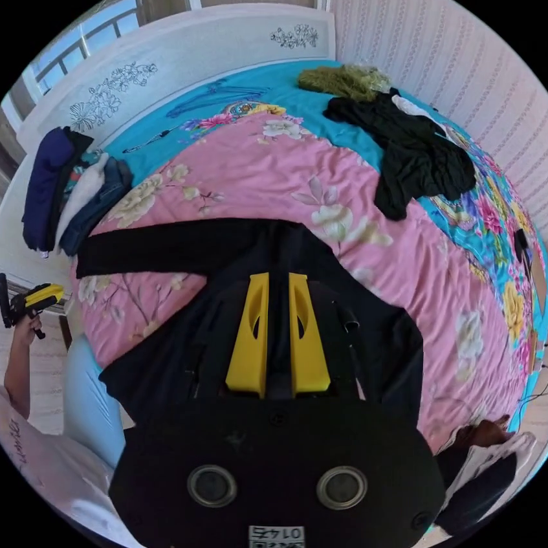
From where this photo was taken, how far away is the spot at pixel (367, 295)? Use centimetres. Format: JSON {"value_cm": 31.6}
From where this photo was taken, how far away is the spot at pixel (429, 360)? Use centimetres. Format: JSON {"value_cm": 27.2}
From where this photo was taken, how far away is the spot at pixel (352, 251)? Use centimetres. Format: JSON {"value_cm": 34.2}
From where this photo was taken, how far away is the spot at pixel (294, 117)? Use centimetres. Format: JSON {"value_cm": 49.4}
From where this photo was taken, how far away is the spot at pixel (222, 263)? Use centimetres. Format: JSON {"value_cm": 33.9}
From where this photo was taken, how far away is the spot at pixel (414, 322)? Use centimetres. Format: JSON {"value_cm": 29.1}
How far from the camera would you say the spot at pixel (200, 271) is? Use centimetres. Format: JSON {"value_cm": 33.9}
